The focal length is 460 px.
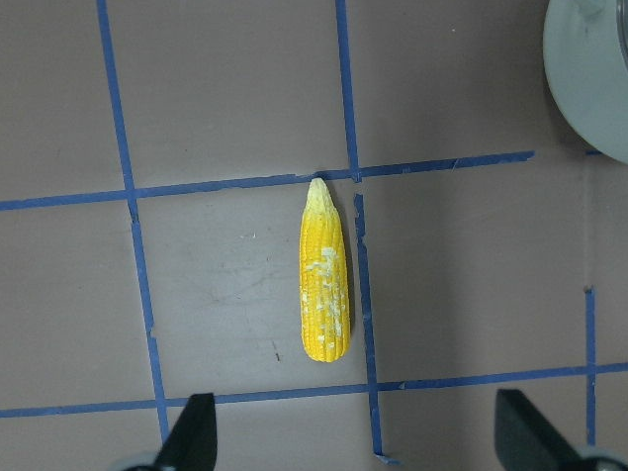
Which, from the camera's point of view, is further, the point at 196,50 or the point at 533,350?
the point at 533,350

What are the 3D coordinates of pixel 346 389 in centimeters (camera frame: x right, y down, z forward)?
(3.6, 17.0, 50.5)

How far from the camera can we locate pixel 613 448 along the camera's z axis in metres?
0.51

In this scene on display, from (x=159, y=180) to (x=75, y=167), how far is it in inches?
3.49

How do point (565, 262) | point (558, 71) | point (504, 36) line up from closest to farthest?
point (558, 71), point (504, 36), point (565, 262)

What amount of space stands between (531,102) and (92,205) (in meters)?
0.46

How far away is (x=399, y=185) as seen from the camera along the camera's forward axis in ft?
1.55

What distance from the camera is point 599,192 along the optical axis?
0.47 metres

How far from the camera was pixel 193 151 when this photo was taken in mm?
472

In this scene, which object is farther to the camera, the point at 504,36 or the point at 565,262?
the point at 565,262

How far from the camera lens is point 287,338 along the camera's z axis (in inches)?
19.64

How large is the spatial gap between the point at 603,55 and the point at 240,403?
1.549 ft

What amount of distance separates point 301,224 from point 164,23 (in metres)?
0.24

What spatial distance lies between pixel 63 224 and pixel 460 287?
0.42m

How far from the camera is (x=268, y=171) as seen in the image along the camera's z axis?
0.47 metres

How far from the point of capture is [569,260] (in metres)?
0.48

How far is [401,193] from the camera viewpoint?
1.550 feet

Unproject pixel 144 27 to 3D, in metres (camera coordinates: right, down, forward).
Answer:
(-0.168, -0.206, 0.456)

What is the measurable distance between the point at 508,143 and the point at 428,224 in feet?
0.37

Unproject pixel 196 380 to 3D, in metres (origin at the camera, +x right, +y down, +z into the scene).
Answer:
(-0.130, 0.161, 0.508)

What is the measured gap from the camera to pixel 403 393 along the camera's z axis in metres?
0.50

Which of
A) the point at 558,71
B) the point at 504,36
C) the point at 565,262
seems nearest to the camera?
the point at 558,71
